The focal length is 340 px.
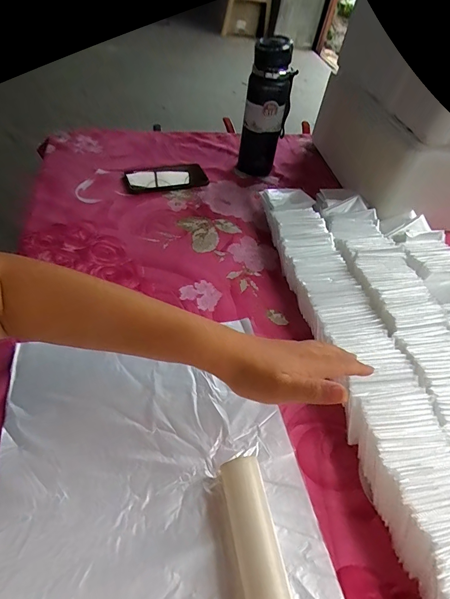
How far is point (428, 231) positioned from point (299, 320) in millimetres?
290

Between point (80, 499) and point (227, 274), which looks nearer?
point (80, 499)

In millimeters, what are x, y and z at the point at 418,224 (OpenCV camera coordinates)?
(334, -129, 593)

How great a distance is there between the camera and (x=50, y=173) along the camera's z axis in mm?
670

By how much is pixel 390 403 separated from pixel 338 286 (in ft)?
0.60

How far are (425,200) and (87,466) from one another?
66.3 centimetres

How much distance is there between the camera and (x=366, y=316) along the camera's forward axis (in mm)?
474

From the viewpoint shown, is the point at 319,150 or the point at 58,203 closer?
the point at 58,203

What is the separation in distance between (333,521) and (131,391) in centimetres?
26.0

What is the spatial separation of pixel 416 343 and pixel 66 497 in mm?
444

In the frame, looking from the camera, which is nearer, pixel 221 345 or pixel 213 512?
pixel 221 345

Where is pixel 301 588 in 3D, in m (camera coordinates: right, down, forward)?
(0.070, 0.263, 0.312)

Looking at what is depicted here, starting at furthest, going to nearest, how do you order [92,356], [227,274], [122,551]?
[227,274] → [92,356] → [122,551]

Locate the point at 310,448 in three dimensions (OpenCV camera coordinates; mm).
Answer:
(99, 172, 396)

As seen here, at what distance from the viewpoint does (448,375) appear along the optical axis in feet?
1.39

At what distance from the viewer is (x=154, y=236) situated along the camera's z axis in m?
0.58

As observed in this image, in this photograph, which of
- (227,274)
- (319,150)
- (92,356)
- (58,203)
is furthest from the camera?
(319,150)

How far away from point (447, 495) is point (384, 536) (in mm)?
76

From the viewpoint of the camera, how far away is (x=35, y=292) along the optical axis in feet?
0.91

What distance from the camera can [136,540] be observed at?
32.1 centimetres

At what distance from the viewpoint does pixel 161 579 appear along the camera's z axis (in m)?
0.30

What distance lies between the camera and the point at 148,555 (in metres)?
0.31

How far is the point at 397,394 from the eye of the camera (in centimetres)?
39.9
